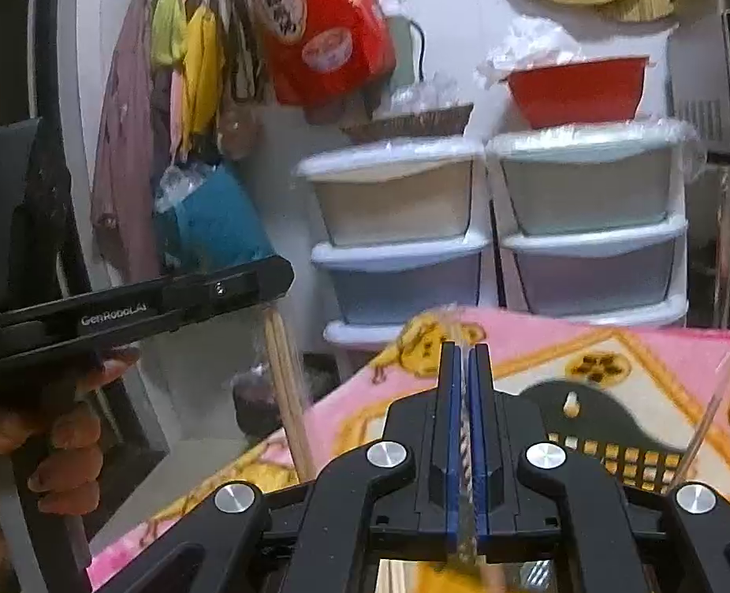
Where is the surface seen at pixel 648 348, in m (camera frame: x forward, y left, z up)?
(0.585, -0.385, -0.081)

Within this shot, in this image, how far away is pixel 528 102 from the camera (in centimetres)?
77.6

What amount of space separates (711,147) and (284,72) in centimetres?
89.0

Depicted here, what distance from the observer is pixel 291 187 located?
121.5 cm

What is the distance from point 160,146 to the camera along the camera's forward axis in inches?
46.58

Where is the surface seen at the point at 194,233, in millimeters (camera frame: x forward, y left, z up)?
(1040, 389, 132)

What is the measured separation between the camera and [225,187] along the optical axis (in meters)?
1.107

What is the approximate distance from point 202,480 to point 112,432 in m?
0.497

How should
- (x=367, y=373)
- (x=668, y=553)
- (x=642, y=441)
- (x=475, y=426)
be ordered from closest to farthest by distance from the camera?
(x=668, y=553) → (x=475, y=426) → (x=642, y=441) → (x=367, y=373)

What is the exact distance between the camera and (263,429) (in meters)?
1.177

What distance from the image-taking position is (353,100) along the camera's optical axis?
1.070 metres

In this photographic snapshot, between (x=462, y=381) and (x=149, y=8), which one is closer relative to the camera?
(x=462, y=381)

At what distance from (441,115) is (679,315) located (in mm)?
574

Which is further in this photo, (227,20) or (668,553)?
(227,20)

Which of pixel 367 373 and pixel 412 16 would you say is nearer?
pixel 367 373

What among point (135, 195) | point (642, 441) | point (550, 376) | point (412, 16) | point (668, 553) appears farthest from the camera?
point (135, 195)

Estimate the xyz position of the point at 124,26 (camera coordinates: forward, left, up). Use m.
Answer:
(1.159, 0.769, 0.756)

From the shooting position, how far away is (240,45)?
3.662 feet

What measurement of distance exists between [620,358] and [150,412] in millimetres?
1503

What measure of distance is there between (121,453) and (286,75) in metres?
1.465

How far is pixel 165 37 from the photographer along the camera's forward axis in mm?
1091

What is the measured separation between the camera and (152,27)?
1119 millimetres

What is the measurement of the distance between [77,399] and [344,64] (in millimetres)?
892
